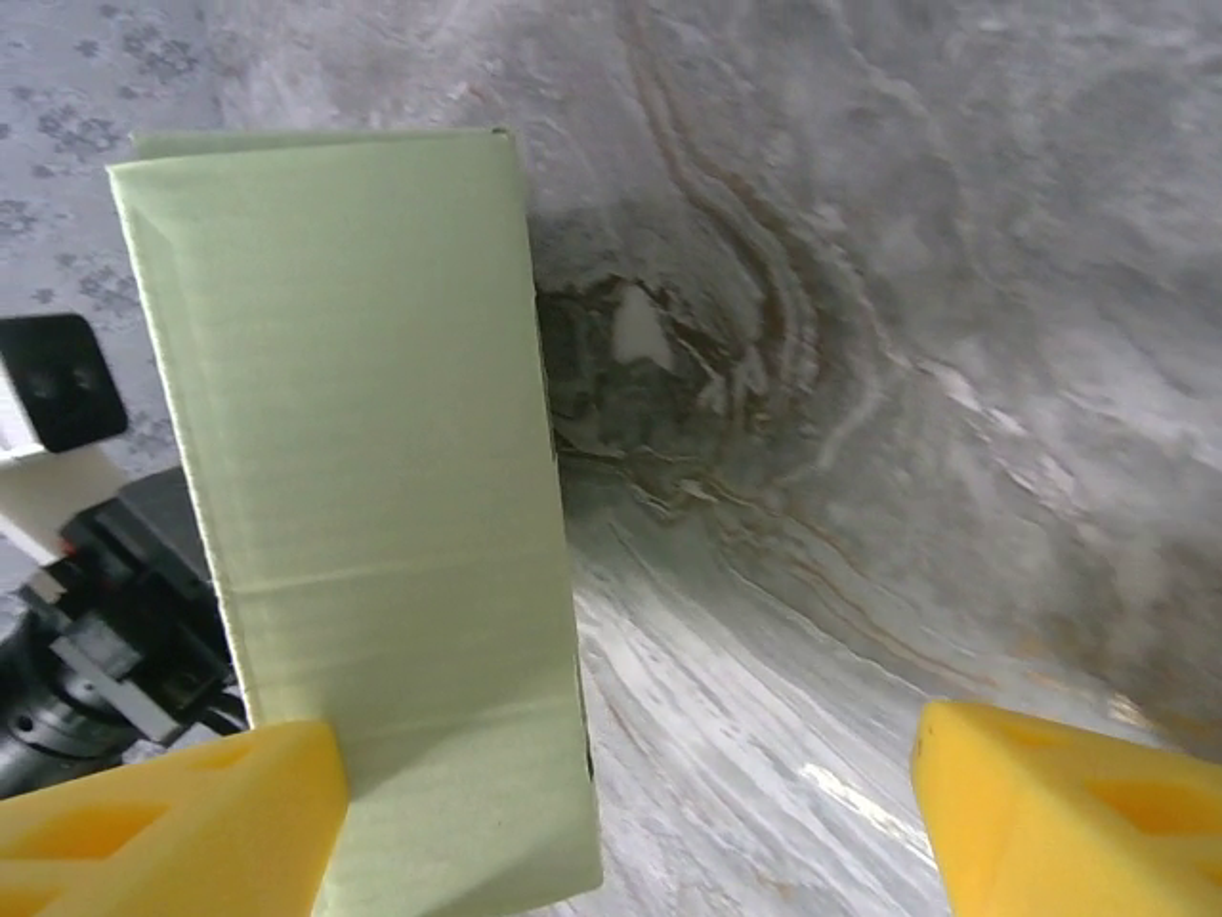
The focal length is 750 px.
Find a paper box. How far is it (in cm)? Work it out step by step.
Position in the image: (361, 497)
Edges: (204, 541), (560, 499)
Apparent size = √((560 − 204)² + (541 − 499)²) = 358 px
Real size ≈ 4.1 cm
Distance from the camera = focal length × real size / apparent size = 750 × 4.1 / 358 = 8.6 cm
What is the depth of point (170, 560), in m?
0.214
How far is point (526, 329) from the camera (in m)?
0.087
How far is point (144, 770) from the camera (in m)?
0.075
